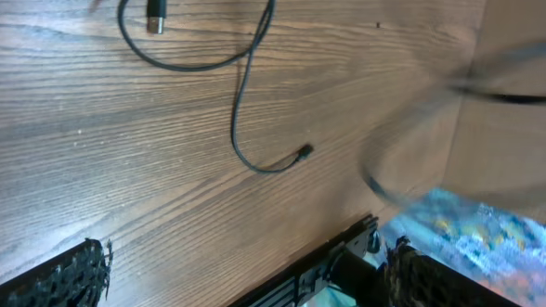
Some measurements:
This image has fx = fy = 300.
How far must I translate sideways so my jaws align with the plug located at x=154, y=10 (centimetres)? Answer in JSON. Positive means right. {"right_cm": -7.9}
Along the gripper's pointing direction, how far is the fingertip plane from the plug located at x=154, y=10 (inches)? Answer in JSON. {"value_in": 7.9}
